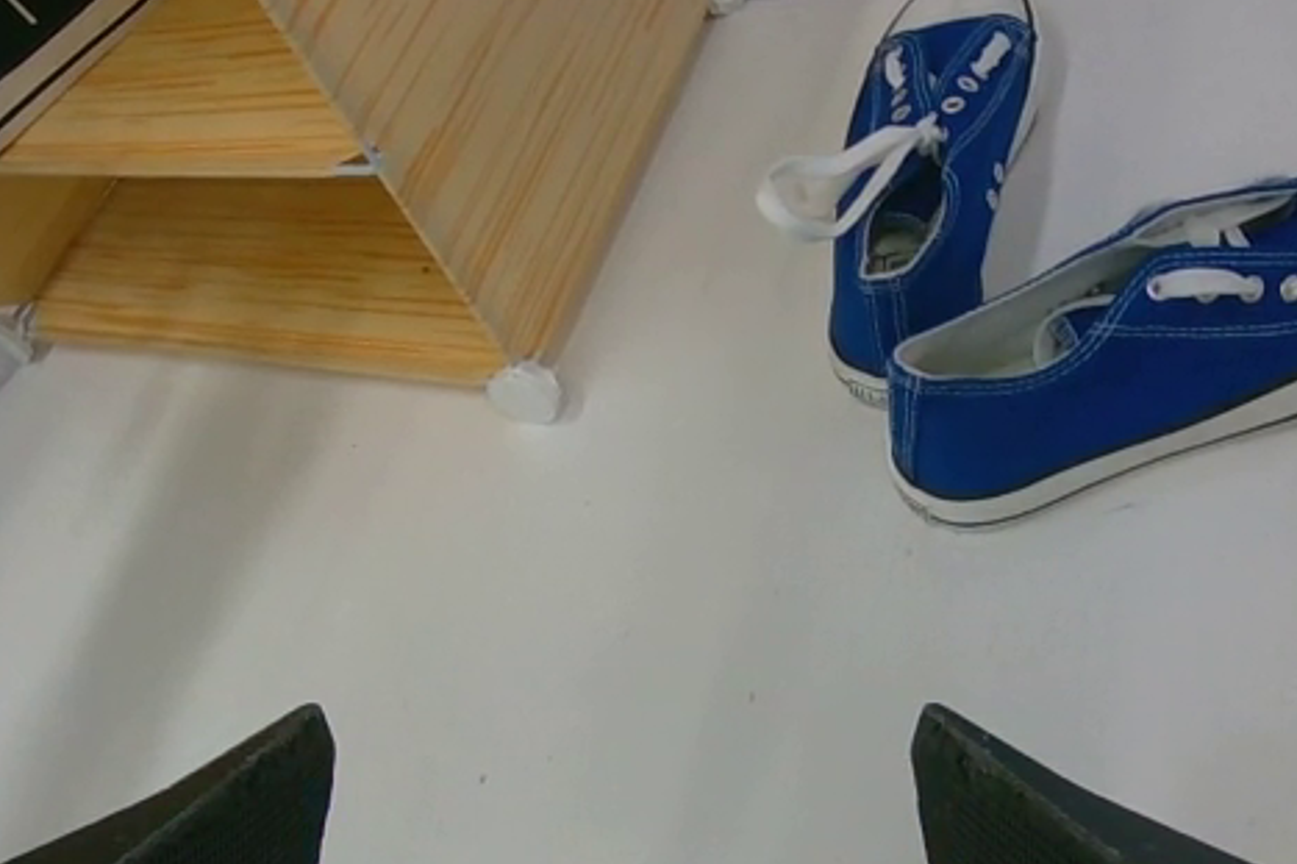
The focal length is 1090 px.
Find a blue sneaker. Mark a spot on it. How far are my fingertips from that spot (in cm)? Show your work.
Where the fingertips would meet: at (617, 733), depth ≈ 14.9 cm
Blue sneaker: at (1256, 306), depth ≈ 39.3 cm
Forward = object depth − fingertip depth = 39.3 − 14.9 = 24.4 cm
Right of the fingertips ≈ 23.1 cm
Down from the fingertips ≈ -12.1 cm
Straight-line distance = √(forward² + right² + down²) = √(24.4² + 23.1² + (-12.1)²) = 35.7 cm
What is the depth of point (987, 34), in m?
0.50
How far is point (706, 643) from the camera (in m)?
0.46
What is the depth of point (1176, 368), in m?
0.40
